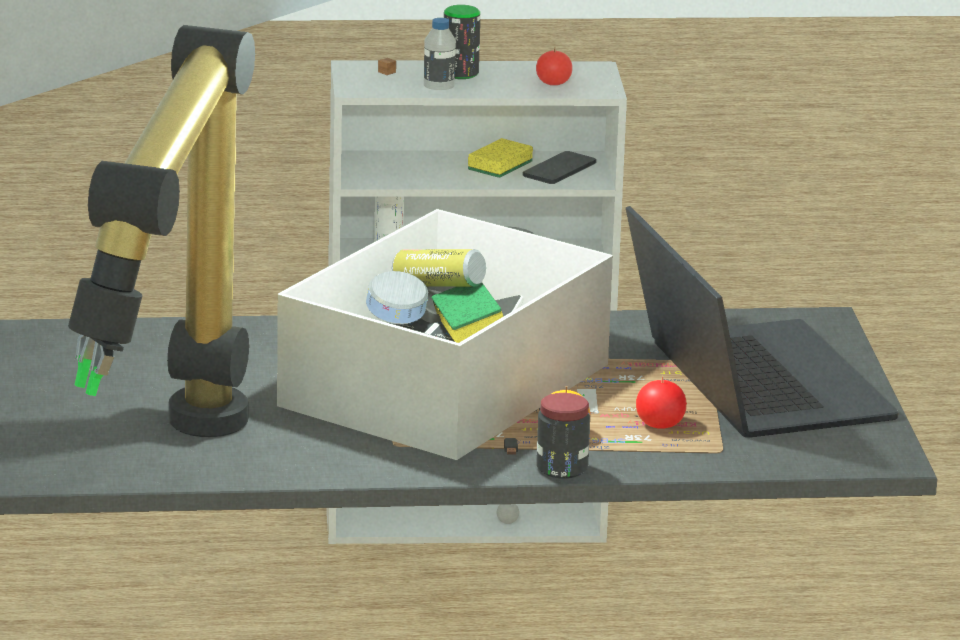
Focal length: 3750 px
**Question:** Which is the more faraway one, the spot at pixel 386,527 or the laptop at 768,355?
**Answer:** The spot at pixel 386,527.

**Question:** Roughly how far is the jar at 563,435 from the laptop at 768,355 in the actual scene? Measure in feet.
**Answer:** 1.7 feet.

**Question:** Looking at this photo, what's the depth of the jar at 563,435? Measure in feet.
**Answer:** 16.5 feet.

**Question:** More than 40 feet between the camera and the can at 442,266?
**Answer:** No.

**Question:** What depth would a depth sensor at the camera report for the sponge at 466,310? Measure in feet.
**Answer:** 17.2 feet.

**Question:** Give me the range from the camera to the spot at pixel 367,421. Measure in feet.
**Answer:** 16.9 feet.

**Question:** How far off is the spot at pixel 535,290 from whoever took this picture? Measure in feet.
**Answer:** 17.8 feet.

